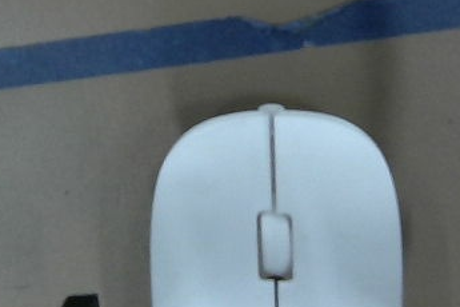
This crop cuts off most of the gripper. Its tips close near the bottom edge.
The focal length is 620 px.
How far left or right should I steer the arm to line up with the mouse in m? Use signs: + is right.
-0.003
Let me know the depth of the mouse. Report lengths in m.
0.137
